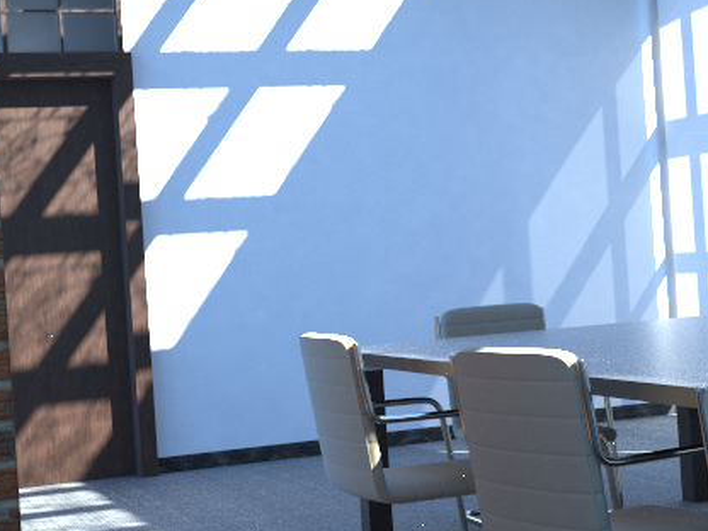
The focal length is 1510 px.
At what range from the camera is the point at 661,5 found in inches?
388

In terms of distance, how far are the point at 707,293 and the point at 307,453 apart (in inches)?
108

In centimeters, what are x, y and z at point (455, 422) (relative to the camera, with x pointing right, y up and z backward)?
(45, -69, -665)

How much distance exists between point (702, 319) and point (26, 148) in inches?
158

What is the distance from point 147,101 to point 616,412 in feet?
12.0

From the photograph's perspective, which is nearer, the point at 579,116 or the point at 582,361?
the point at 582,361

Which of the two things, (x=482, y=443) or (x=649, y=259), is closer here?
(x=482, y=443)

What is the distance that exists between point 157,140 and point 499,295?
2.39 m

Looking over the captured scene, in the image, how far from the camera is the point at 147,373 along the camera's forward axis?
866 cm

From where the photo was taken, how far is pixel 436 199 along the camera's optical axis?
9415mm

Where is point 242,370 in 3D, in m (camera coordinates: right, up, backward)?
(-0.66, -0.62, -8.95)

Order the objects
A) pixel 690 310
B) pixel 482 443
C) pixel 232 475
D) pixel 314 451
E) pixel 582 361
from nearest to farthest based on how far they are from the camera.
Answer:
pixel 582 361 → pixel 482 443 → pixel 232 475 → pixel 314 451 → pixel 690 310

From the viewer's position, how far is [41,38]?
8.52 m

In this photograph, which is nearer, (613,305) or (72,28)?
(72,28)

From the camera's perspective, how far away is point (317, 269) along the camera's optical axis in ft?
29.9

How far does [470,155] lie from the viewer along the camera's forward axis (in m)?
9.50

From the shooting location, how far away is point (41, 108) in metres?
8.62

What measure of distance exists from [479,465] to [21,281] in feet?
16.4

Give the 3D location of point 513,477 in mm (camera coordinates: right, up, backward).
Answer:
(418, -556, -3955)

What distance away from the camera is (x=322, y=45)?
916cm

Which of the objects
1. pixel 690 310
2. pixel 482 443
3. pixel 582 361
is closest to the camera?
pixel 582 361

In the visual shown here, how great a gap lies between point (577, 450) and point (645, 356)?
1.08 metres

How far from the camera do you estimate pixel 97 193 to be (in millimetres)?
8718
